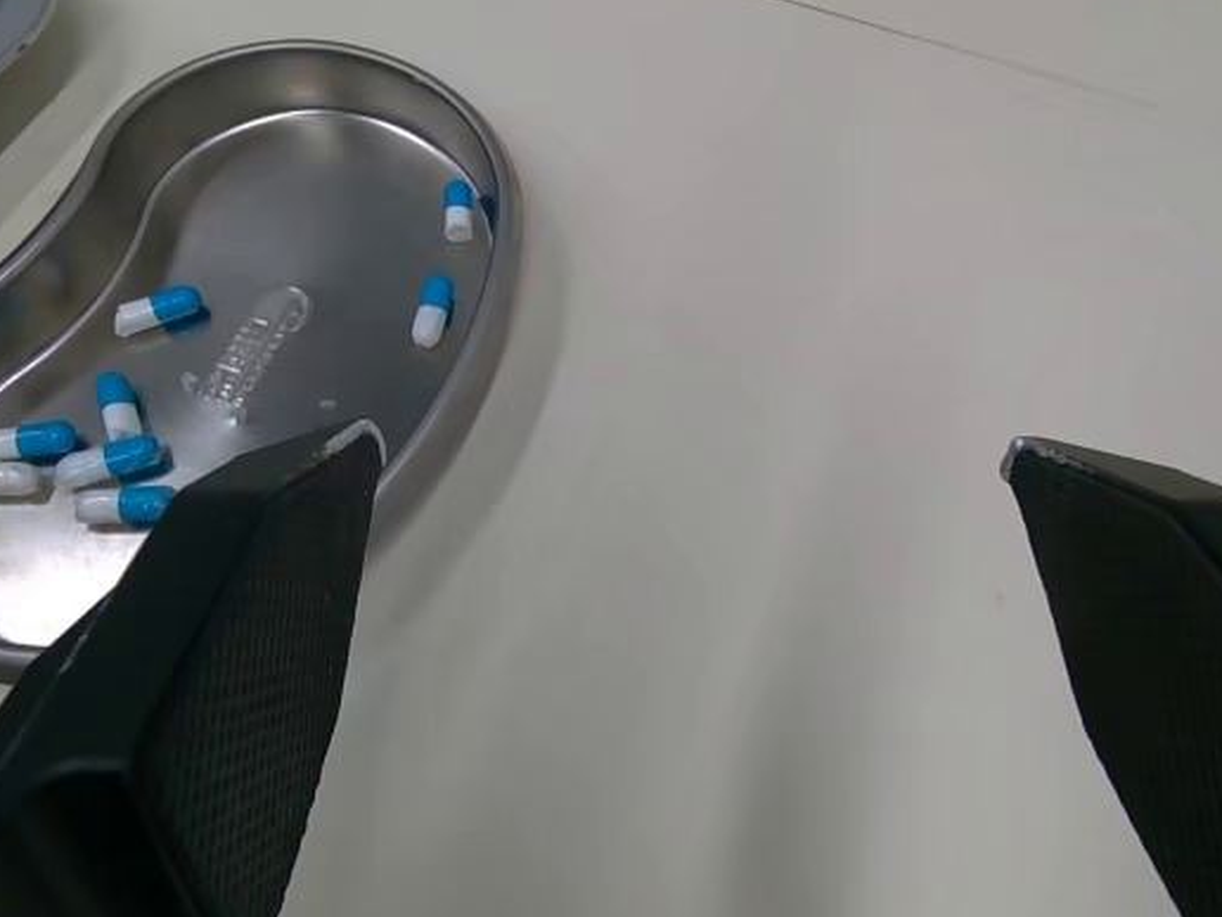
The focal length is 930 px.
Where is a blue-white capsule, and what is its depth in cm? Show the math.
Location: (131, 456)
Edges: (55, 477), (162, 447)
Span in pixels = √((162 − 55)² + (477 − 447)²) = 111 px
Physical span ≈ 2.5 cm
Depth = focal length × physical span ÷ span in pixels = 930 × 2.5 ÷ 111 = 20.9 cm
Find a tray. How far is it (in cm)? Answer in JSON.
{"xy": [273, 178], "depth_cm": 25.8}
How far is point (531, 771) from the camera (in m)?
0.186
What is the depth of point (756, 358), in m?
0.241
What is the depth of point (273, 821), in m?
0.070
